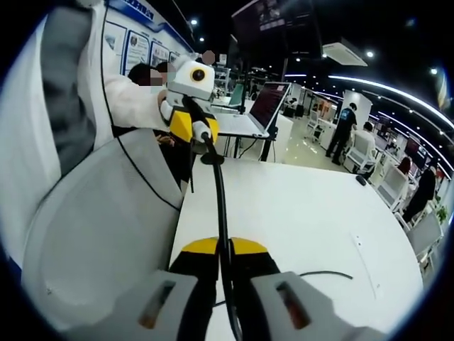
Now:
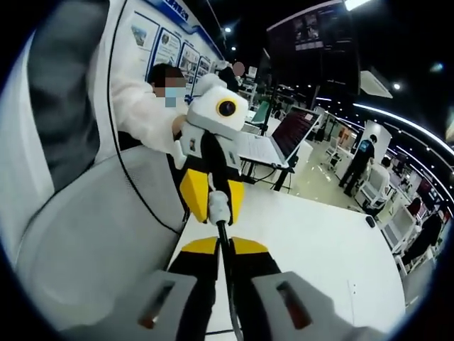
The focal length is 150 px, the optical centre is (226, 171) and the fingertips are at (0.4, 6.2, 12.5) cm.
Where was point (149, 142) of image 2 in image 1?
[137, 121]
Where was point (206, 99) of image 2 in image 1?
[181, 71]
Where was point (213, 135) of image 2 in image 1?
[191, 98]
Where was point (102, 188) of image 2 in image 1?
[104, 171]
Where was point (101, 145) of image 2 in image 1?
[98, 133]
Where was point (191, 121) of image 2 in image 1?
[172, 89]
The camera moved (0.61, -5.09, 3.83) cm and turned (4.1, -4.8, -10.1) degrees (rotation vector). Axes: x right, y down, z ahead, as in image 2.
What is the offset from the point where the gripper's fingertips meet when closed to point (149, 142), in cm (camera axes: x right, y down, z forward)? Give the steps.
In image 1: (137, 121)
Lens distortion: too large to triangulate
Estimated depth ≈ 25.6 cm
Right of the camera ≈ -14.8 cm
Down from the camera ≈ -5.6 cm
Offset = (right, down, depth) - fingertips = (-14.8, -5.6, 25.6) - (0.4, 6.2, 12.5) = (-15.2, -11.8, 13.1) cm
Would the fingertips close on that exact spot? no
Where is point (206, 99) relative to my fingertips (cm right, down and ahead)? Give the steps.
In image 1: (181, 71)
Lens distortion: too large to triangulate
Estimated depth ≈ 17.5 cm
Right of the camera ≈ -2.6 cm
Down from the camera ≈ -9.3 cm
Offset = (right, down, depth) - fingertips = (-2.6, -9.3, 17.5) - (0.4, 6.2, 12.5) = (-3.0, -15.5, 5.0) cm
Would the fingertips close on that exact spot? no
